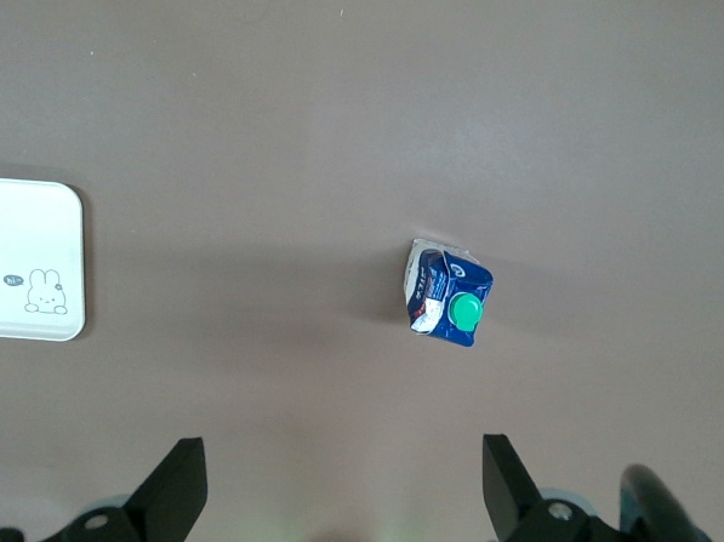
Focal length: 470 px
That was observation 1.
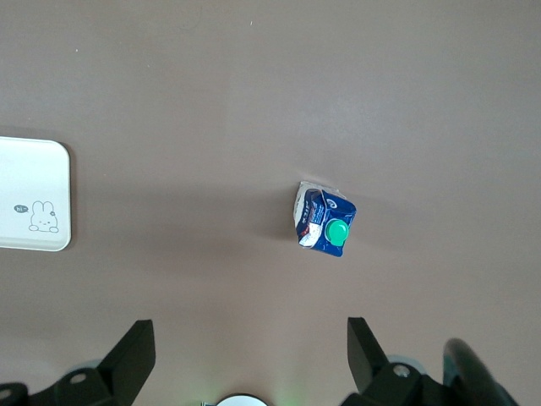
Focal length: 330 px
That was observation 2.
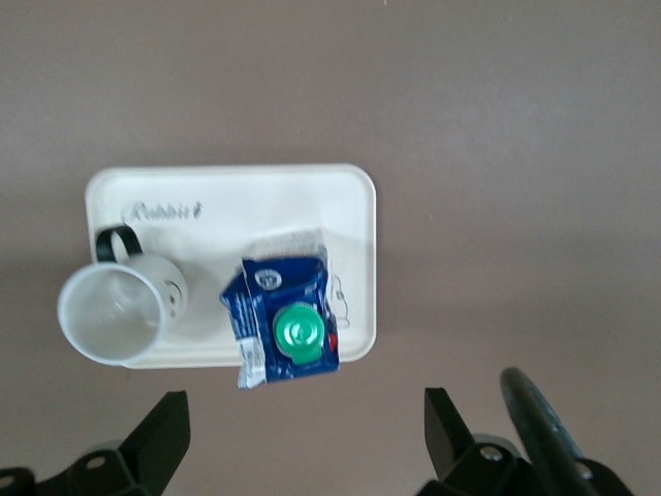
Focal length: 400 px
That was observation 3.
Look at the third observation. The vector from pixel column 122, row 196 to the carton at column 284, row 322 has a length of 28.2 cm.
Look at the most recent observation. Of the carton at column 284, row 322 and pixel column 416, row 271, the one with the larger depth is pixel column 416, row 271.
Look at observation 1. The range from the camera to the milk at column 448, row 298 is 43.9 cm.
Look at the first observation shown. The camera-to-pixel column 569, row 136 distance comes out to 60.0 cm.
